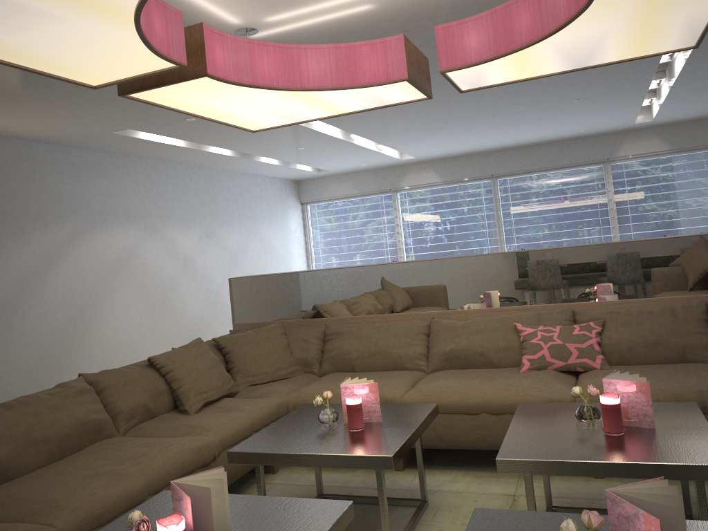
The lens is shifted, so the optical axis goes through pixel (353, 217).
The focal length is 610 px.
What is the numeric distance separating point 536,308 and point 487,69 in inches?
57.8

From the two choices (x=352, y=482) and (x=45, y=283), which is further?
(x=45, y=283)

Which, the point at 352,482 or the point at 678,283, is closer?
the point at 352,482

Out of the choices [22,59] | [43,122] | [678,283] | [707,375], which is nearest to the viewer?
[22,59]

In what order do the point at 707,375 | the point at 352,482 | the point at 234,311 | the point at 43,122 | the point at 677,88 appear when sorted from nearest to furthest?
the point at 707,375 → the point at 352,482 → the point at 234,311 → the point at 43,122 → the point at 677,88

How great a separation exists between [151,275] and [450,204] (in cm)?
522

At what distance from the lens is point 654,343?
302 centimetres

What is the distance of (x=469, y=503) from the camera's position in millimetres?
2584

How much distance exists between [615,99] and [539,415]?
5.46 meters

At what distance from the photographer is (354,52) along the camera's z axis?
2971 mm

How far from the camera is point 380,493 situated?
2150 millimetres

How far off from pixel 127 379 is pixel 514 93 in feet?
15.1

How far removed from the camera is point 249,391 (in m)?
3.40

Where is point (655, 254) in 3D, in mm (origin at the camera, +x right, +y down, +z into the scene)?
(1654, 205, 3350)

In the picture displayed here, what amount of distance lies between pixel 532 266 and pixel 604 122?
5.60m

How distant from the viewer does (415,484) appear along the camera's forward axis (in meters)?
2.85

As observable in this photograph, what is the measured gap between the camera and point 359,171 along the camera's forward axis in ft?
35.8

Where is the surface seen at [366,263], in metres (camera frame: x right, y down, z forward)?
(0.22, 0.84, 11.02)

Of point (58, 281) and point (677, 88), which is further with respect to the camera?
point (677, 88)

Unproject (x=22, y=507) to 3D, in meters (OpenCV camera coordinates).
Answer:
(-1.08, 0.95, 1.99)

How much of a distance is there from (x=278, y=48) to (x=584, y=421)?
204 cm

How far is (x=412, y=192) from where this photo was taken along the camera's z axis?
10.7 metres

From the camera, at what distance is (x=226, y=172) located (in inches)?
360
